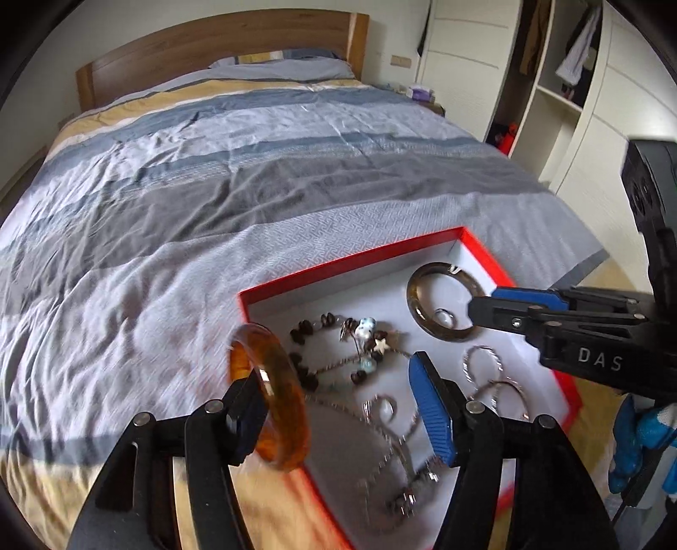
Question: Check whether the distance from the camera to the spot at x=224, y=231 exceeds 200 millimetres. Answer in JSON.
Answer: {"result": true}

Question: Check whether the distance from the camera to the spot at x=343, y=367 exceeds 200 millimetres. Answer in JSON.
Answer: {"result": false}

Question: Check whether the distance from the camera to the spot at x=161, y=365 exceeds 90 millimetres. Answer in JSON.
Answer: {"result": true}

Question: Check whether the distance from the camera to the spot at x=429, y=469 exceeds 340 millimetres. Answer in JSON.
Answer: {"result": false}

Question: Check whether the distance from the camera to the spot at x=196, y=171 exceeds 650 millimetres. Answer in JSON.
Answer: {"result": false}

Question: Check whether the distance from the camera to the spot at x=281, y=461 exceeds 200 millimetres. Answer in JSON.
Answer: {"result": false}

